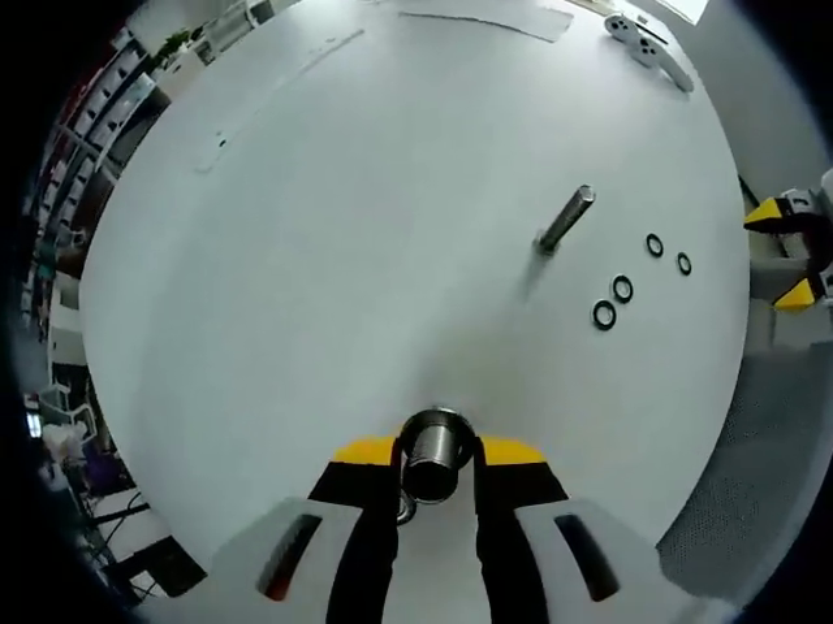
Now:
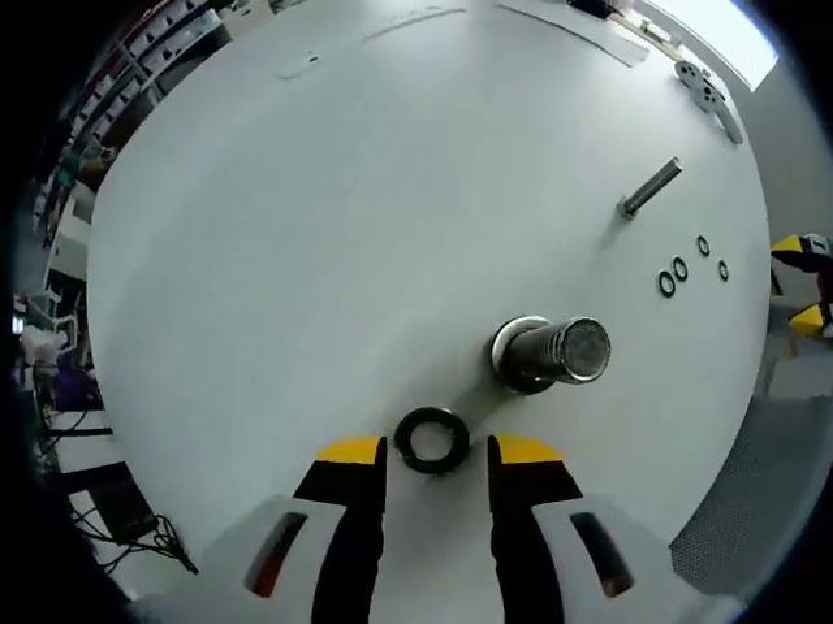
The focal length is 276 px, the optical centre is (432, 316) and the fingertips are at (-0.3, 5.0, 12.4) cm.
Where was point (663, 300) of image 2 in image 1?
[601, 334]
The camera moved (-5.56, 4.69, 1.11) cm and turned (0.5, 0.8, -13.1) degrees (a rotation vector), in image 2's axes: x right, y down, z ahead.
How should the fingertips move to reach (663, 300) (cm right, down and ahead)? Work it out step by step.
Match in image 1: (601, 334)
Lens distortion: too large to triangulate
Estimated depth ≈ 13.7 cm
Right of the camera ≈ 15.4 cm
Down from the camera ≈ -1.0 cm
From the fingertips = (right, down, depth) − fingertips = (15.4, -1.0, 13.7) − (-0.3, 5.0, 12.4) = (15.7, -6.0, 1.3) cm
Would closing now pinch that exact spot? no
